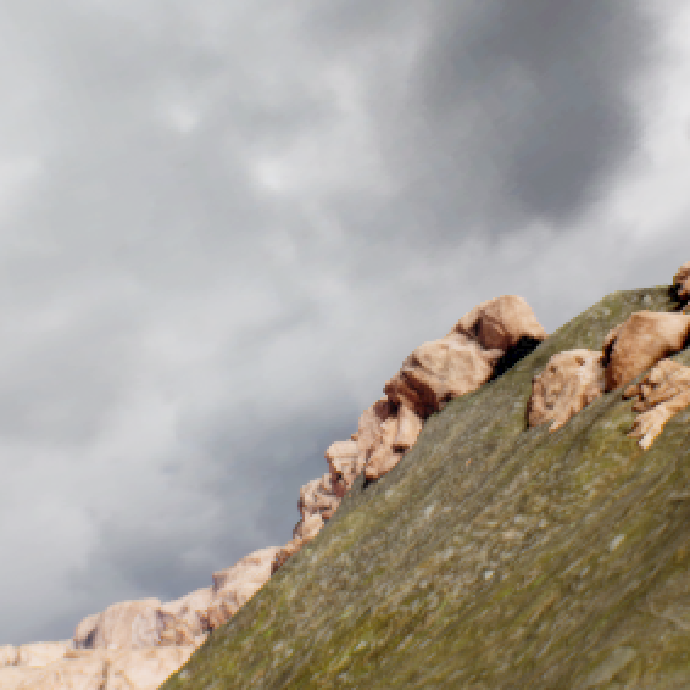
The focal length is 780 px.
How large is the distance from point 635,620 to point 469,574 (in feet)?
116

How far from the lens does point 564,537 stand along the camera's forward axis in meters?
41.6

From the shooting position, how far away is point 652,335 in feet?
225

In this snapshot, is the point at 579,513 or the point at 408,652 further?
the point at 579,513

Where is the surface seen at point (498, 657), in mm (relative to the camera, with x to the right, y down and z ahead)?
(5321, 10362, 28427)

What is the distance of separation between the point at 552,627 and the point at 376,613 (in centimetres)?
3148

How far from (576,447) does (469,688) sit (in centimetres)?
3459

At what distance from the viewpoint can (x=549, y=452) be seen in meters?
64.7

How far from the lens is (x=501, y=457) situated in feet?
261

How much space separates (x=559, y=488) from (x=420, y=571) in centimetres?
1192

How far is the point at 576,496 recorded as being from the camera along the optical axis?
51.2m

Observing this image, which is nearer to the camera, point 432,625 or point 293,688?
point 432,625

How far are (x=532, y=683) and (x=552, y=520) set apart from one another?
97.0 feet

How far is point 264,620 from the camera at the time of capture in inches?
3249

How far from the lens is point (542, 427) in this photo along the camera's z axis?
3098 inches

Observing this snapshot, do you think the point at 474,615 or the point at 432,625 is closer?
the point at 474,615

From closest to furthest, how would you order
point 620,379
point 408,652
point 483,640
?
point 483,640
point 408,652
point 620,379

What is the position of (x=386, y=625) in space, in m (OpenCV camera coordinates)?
(2.74, 17.06, 52.15)

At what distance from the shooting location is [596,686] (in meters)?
15.3

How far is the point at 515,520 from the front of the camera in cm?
5474

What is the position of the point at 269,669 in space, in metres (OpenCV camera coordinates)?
(-6.37, 27.40, 73.15)

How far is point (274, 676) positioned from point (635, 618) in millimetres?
57177

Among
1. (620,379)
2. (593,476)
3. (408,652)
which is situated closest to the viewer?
(408,652)
